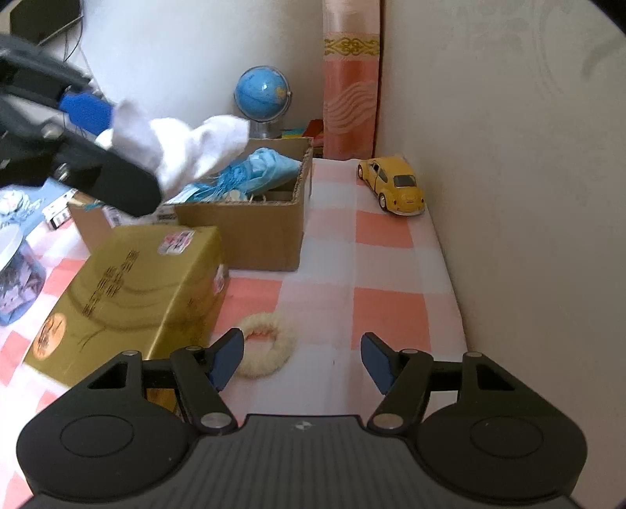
Along the camera's viewing axis, the spot at pixel [550, 275] is 10.4 cm out.
Measured from the camera, the farther of the spot at pixel [217, 266] and the spot at pixel [501, 246] is the spot at pixel [217, 266].
The spot at pixel [461, 352] appears at a camera distance of 17.4 cm.
The estimated depth of the spot at pixel [518, 92] from the camera is 11.6 cm.
Measured from the camera, the farther of the spot at pixel [395, 165] and the spot at pixel [535, 156] is the spot at pixel [395, 165].
